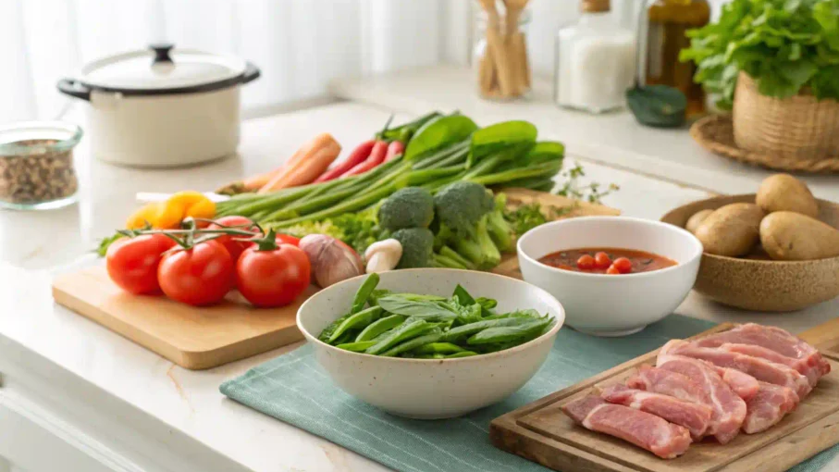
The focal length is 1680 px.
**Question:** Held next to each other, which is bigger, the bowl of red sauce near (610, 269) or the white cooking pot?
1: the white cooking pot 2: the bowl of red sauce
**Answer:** 1

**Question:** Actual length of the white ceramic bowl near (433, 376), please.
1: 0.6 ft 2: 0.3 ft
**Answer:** 1

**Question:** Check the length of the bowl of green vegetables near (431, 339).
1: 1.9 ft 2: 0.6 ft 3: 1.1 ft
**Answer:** 2

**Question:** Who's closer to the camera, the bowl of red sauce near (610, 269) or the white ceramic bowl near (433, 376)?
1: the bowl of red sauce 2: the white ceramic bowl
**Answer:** 2

